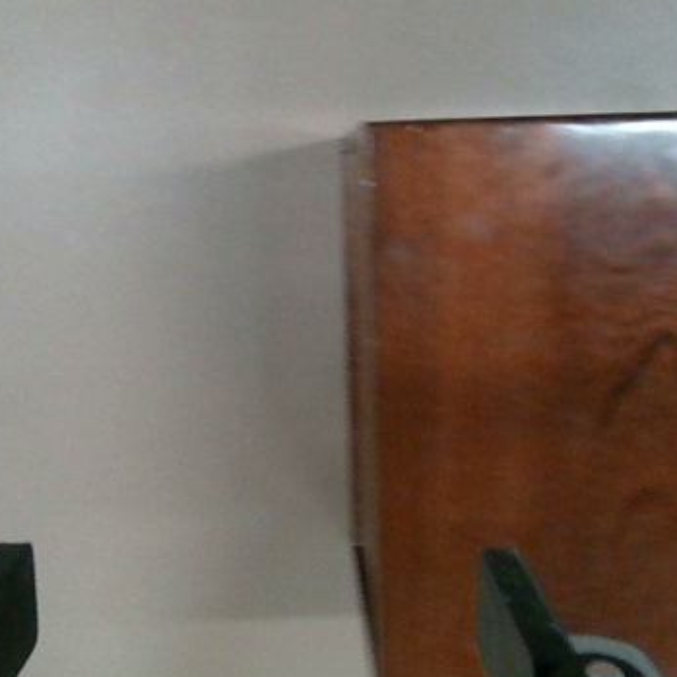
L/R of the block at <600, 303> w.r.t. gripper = right
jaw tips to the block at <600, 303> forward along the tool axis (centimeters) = 23.6
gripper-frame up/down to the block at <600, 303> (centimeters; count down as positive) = -4.2
